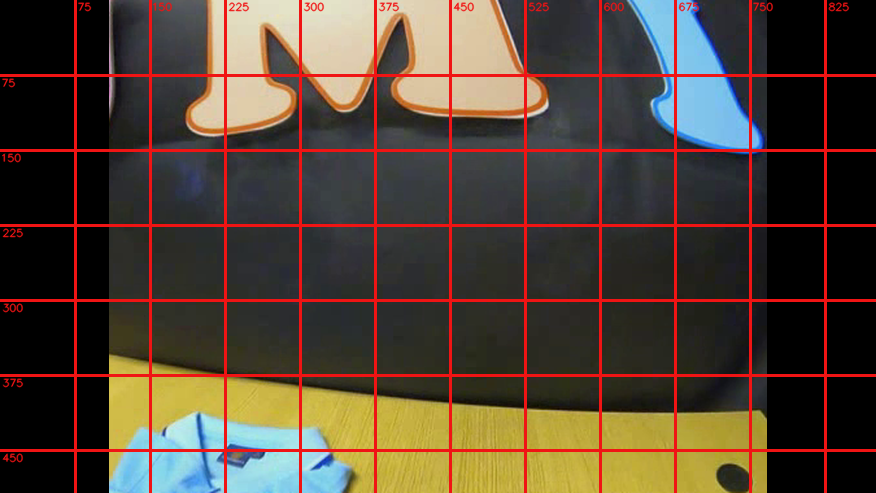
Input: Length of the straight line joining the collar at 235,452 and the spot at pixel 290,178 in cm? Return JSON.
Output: {"answer_cm": 31.6}
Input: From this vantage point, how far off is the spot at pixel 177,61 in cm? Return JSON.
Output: {"answer_cm": 35.9}
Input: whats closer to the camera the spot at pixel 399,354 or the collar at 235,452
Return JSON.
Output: {"answer": "collar at 235,452"}
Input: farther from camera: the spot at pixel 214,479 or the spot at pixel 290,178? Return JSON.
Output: {"answer": "spot at pixel 290,178"}
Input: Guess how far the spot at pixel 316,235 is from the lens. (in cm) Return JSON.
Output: {"answer_cm": 40.7}
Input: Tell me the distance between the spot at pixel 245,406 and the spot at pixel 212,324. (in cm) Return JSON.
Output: {"answer_cm": 11.9}
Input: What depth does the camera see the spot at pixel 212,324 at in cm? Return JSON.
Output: {"answer_cm": 42.7}
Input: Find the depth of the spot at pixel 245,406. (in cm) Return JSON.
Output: {"answer_cm": 39.4}
